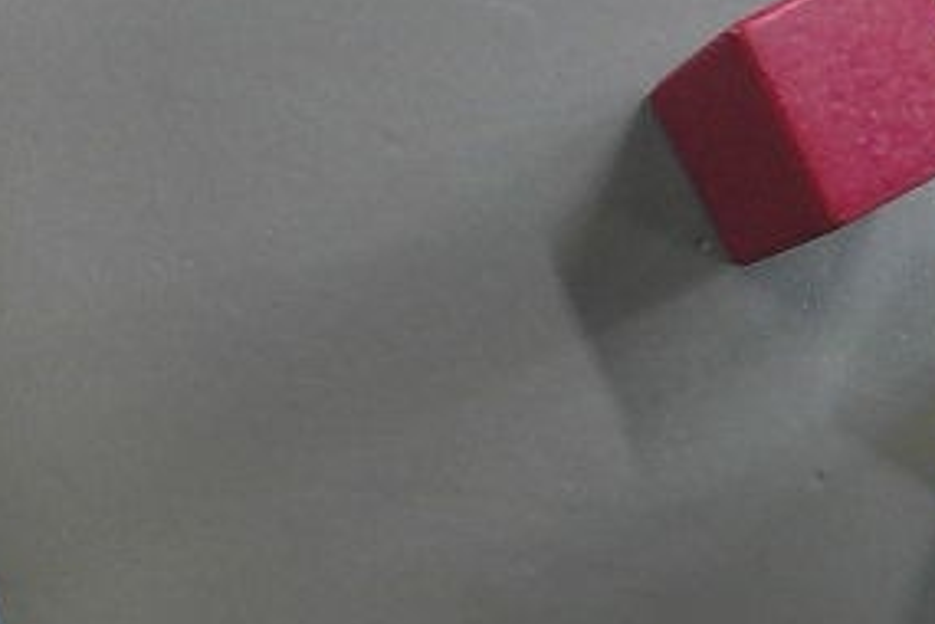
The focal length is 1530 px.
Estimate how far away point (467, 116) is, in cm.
36.2
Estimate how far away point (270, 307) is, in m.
0.353
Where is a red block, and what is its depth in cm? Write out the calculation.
Pixel: (841, 96)
Endpoints: (773, 3), (878, 204)
Apparent size = sqrt((878 - 773)^2 + (204 - 3)^2) = 227 px
Actual size ≈ 4.8 cm
Depth = focal length * actual size / apparent size = 1530 * 4.8 / 227 = 32.4 cm
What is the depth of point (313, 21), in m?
0.356
